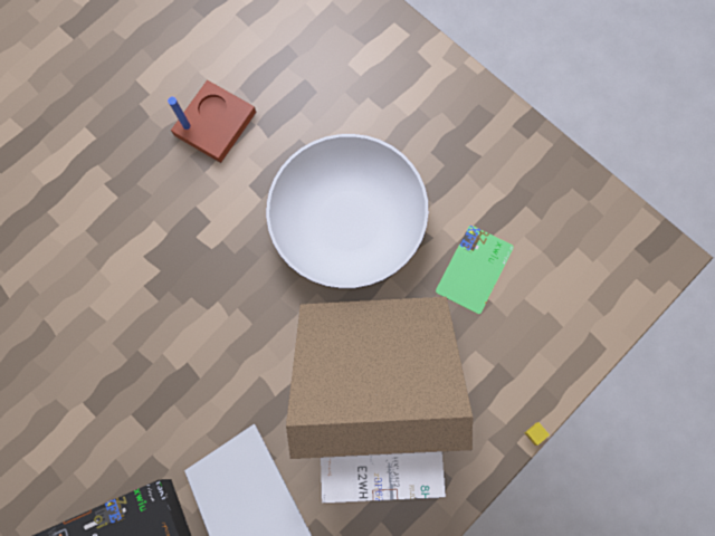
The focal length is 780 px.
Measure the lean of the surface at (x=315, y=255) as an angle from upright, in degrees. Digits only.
58
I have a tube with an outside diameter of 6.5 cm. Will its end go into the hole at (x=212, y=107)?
No
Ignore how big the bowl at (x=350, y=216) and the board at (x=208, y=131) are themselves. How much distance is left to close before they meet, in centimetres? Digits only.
8.1
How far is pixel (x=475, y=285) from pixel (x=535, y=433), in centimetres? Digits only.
16.7
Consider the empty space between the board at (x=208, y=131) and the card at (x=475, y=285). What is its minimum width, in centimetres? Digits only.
27.7
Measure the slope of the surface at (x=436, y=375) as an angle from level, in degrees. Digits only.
48
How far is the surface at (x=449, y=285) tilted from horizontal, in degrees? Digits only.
0
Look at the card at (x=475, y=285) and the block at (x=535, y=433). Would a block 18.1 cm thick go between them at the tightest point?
No
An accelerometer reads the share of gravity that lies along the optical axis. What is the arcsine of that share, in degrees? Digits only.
75
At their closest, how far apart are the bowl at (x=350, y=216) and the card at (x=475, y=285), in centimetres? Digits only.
5.0
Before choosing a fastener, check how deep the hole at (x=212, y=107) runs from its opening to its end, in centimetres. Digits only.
0.7
